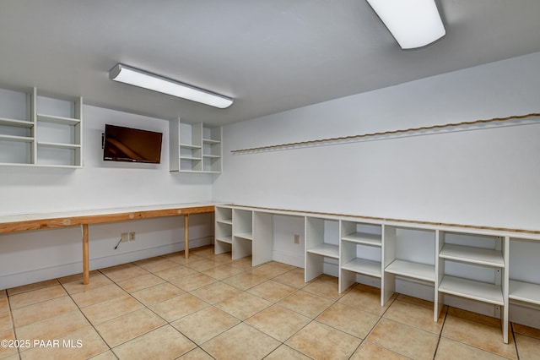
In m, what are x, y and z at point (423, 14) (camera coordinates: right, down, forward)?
(0.95, -1.02, 1.67)

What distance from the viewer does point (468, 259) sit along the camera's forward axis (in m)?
2.32

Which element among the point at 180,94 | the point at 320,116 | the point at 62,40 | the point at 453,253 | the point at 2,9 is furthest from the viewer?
the point at 320,116

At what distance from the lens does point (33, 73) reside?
8.83 ft

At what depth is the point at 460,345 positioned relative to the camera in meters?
2.12

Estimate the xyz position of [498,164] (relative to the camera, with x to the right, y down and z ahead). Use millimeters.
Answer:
(2118, -145, 2490)

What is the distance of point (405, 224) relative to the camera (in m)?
2.66

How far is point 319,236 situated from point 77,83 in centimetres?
341

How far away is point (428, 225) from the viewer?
2.58 m

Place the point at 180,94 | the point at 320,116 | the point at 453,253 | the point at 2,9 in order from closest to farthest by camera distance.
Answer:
the point at 2,9 → the point at 453,253 → the point at 180,94 → the point at 320,116

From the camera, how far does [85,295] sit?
3014 millimetres

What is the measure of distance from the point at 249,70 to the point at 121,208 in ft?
9.39

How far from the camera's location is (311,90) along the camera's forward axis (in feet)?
10.5

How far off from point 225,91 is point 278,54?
1085 millimetres

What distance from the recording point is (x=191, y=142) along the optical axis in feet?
16.5

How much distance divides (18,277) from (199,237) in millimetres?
2554

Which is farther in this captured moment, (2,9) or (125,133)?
(125,133)

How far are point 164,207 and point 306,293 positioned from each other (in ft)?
8.15

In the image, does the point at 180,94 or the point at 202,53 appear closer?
the point at 202,53

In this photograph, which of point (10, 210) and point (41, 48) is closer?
point (41, 48)

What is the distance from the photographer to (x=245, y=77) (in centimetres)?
278

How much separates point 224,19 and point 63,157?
10.2 ft

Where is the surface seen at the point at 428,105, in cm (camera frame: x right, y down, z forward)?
(168, -79, 285)
